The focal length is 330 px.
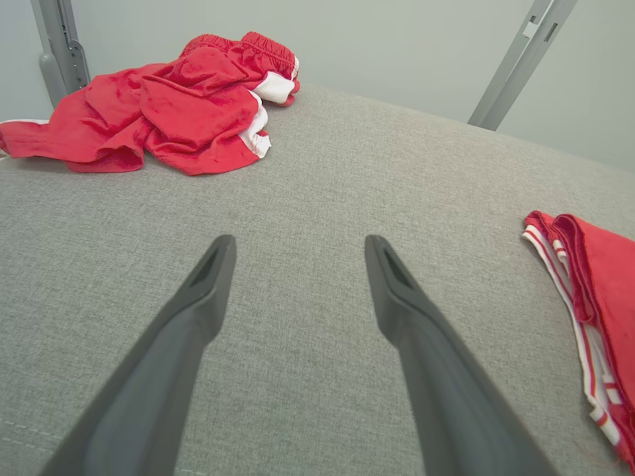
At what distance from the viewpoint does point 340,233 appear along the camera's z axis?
0.24m

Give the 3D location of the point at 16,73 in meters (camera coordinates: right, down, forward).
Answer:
(-0.572, -0.314, 0.536)

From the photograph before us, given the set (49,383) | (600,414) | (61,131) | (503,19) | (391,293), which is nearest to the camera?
(391,293)

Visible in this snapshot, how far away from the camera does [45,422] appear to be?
0.14 metres

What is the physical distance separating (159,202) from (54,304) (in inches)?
3.64

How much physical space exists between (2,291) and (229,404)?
0.477ft

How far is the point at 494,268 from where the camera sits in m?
0.26

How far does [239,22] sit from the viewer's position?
667mm

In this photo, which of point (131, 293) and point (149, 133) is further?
point (149, 133)

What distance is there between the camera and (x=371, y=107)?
1.426 feet

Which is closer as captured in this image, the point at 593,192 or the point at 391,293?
the point at 391,293

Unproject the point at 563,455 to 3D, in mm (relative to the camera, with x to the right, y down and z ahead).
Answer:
(138, 123, 188)

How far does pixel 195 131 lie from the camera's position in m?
0.26

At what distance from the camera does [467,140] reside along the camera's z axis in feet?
1.37

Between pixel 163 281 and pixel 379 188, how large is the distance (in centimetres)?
19.4

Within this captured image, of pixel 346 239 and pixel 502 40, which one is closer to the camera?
pixel 346 239

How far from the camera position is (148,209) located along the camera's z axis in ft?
0.73

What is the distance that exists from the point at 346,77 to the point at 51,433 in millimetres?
776

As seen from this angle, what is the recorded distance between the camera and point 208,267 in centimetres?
9.0

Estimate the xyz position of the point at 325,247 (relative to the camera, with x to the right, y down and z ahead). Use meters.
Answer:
(0.005, 0.007, 0.233)

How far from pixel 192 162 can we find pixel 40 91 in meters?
0.65

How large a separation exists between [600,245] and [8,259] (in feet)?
1.37

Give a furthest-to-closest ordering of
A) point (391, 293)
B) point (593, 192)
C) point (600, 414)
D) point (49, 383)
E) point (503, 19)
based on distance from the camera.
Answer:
point (503, 19) > point (593, 192) > point (600, 414) > point (49, 383) > point (391, 293)
